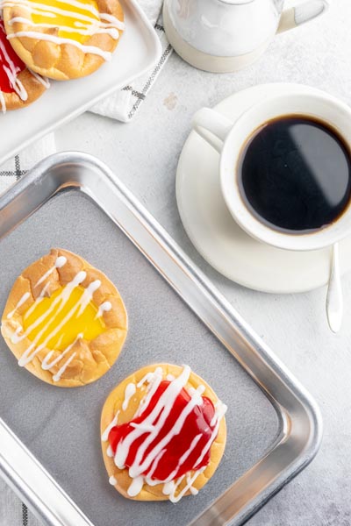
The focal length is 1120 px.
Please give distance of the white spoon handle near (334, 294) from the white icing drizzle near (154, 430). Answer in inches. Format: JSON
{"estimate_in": 6.1}
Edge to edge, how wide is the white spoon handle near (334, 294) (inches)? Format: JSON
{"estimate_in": 0.4}
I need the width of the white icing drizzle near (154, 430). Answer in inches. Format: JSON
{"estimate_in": 2.8}
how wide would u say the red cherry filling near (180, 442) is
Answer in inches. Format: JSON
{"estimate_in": 2.4}
